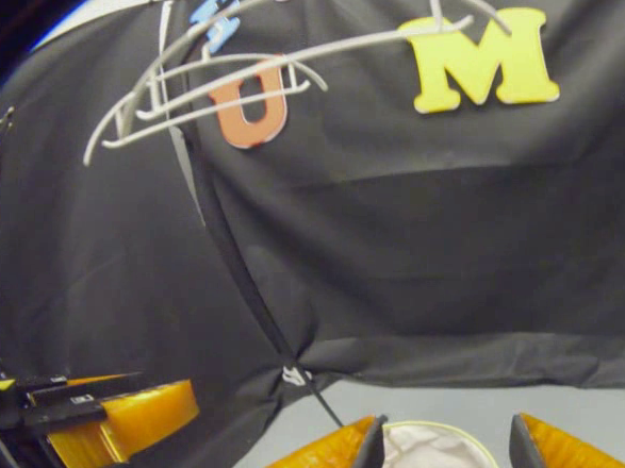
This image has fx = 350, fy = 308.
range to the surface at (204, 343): 1246 millimetres
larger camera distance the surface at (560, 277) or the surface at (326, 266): the surface at (326, 266)
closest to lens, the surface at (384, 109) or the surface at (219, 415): the surface at (384, 109)
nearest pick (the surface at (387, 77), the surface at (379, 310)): the surface at (387, 77)
